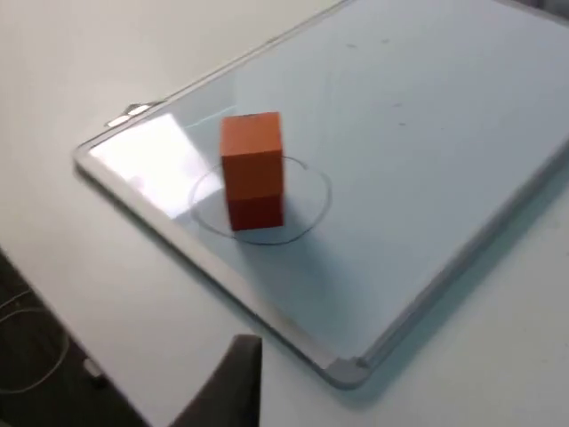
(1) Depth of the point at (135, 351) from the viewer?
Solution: 426 mm.
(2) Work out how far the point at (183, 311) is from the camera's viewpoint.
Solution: 449 mm.
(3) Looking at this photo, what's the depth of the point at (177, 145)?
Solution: 584 mm.
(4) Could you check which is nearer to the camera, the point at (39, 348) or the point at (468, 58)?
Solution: The point at (468, 58).
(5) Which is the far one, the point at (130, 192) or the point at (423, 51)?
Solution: The point at (423, 51).
